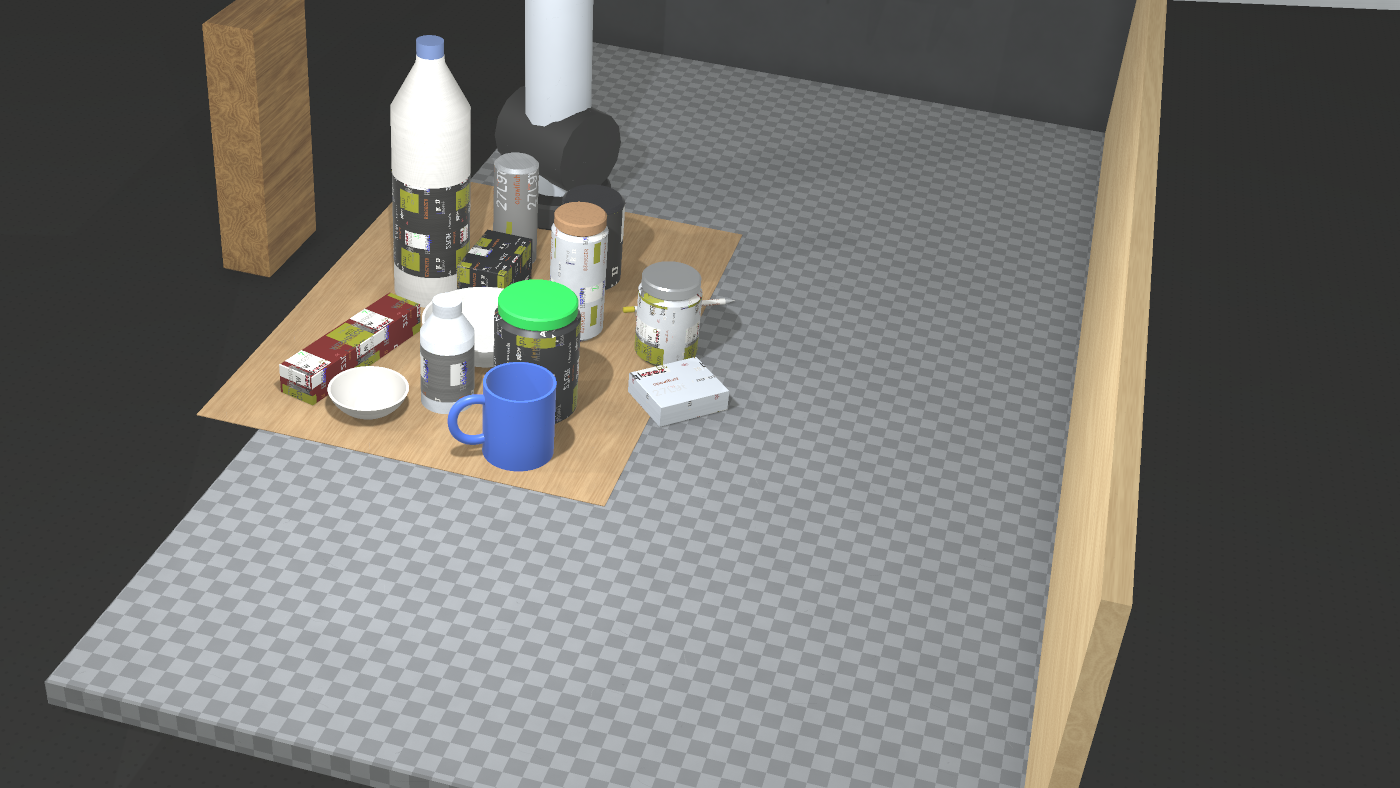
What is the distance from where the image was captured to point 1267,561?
2.777m

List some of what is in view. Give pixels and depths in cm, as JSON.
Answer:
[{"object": "mug", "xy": [510, 420], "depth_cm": 167.3}, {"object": "bottle", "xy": [446, 355], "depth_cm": 174.0}]

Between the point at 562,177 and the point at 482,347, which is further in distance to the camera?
the point at 562,177

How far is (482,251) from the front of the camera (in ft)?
6.413

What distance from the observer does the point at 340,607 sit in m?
1.519

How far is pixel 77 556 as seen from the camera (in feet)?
8.360

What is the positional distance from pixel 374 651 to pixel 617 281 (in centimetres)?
68.4

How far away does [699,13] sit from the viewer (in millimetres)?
2584

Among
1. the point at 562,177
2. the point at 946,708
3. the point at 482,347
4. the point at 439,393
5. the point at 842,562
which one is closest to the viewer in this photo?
the point at 946,708

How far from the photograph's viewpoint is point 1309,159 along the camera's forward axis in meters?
4.123

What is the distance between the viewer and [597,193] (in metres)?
1.988

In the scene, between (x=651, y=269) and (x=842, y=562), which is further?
(x=651, y=269)

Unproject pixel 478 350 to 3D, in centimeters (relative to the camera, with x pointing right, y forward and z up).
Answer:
(-24.8, 188.1, 4.9)

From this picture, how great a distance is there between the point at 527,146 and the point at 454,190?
237 millimetres

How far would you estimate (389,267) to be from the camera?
202.3 cm

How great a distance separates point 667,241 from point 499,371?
1.579ft

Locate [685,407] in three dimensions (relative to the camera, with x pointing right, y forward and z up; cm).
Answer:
(-1.5, 179.6, -1.4)

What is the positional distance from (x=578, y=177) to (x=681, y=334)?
34.3 cm
